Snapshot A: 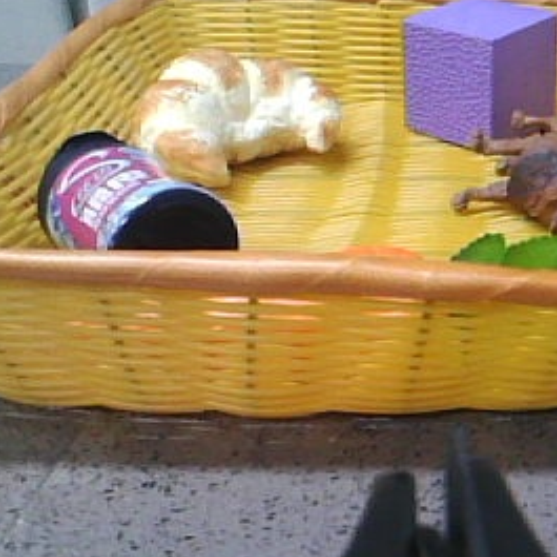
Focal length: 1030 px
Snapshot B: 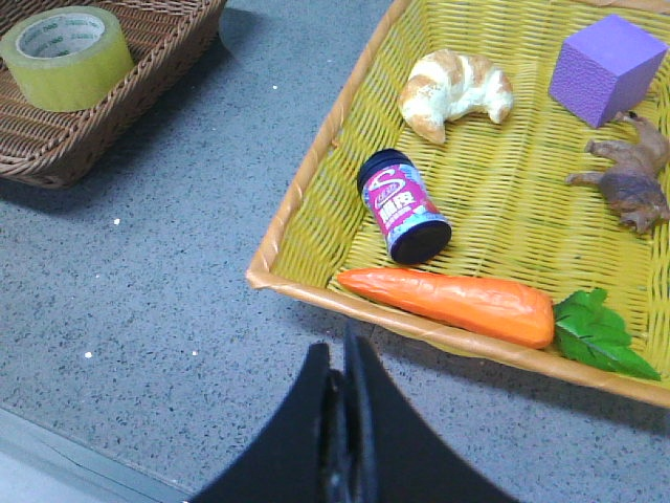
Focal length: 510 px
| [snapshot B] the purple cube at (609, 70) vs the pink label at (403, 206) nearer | the pink label |
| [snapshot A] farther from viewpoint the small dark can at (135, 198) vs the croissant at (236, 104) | the croissant |
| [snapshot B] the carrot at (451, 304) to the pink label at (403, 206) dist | 7.6 cm |
